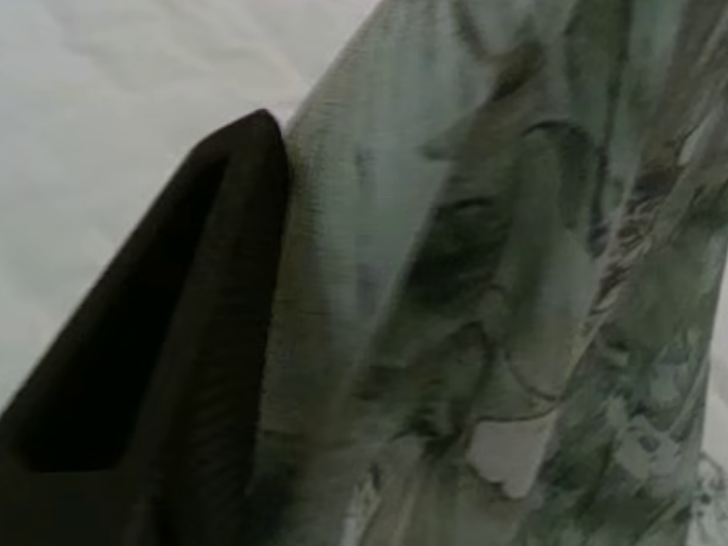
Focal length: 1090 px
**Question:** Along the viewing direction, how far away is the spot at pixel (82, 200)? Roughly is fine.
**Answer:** About 0.73 meters.

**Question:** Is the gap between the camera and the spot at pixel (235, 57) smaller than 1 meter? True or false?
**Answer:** True.

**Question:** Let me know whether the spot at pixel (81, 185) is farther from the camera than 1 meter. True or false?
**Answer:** False.

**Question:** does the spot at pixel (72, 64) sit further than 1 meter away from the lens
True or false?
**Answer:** False.

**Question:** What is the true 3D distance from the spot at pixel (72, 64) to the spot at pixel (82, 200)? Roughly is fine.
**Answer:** About 0.12 meters.

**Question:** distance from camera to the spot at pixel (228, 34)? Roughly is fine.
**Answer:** About 0.83 meters.

